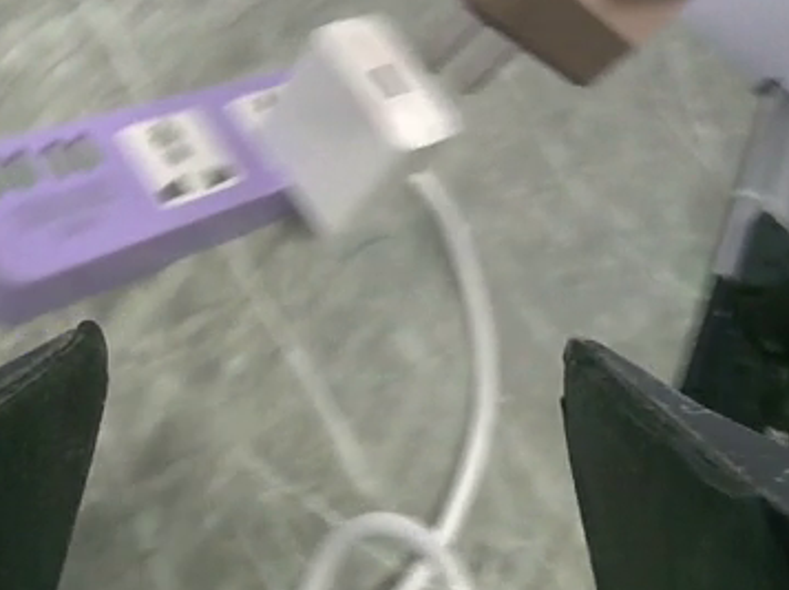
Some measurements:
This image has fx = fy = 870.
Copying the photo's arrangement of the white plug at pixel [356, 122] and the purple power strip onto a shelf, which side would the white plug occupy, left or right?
right
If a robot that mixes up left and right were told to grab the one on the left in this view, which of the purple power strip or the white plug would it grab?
the white plug
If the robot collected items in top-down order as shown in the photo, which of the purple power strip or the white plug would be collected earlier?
the white plug
